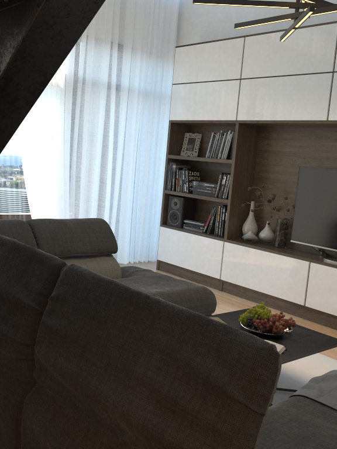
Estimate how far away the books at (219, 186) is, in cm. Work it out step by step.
Opposite edges: (222, 172), (216, 197)
Real size ≈ 26.3 cm
Apparent size = √((222 - 216)² + (197 - 172)²) = 26 px
Focal length ≈ 520 px
Depth = focal length · real size / apparent size = 520 · 26.3 / 26 = 526.0 cm
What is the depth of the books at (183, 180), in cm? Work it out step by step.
Opposite edges: (183, 167), (183, 192)
Real size ≈ 28.0 cm
Apparent size = 192 - 167 = 25 px
Depth = focal length · real size / apparent size = 520 · 28.0 / 25 = 582.4 cm
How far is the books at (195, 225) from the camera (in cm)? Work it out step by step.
Opposite edges: (183, 223), (203, 227)
Real size ≈ 22.9 cm
Apparent size = √((203 - 183)² + (227 - 223)²) = 20 px
Depth = focal length · real size / apparent size = 520 · 22.9 / 20 = 595.4 cm
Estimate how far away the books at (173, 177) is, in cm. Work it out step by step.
Opposite edges: (174, 162), (174, 191)
Real size ≈ 32.2 cm
Apparent size = 191 - 162 = 29 px
Depth = focal length · real size / apparent size = 520 · 32.2 / 29 = 577.4 cm
